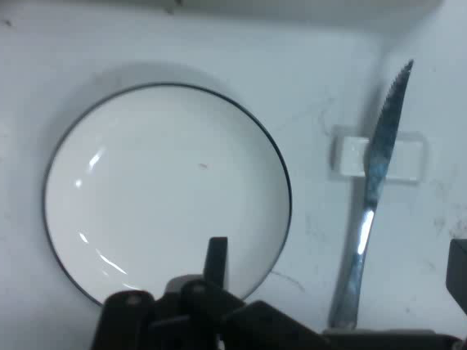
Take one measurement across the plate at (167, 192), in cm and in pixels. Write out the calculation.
Real size ≈ 17.9 cm
Edge pixels: (44, 196), (290, 187)
Size in the image = √((290 − 44)² + (196 − 187)²) = 246 px
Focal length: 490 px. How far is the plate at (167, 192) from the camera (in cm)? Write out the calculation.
Distance from the camera = focal length × real size / size in the image = 490 × 17.9 / 246 = 35.7 cm
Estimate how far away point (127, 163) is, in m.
0.376
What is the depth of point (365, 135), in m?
0.388
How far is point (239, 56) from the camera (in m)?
0.378
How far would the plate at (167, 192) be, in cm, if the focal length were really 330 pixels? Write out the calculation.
Distance from the camera = focal length × real size / size in the image = 330 × 17.9 / 246 = 24.0 cm
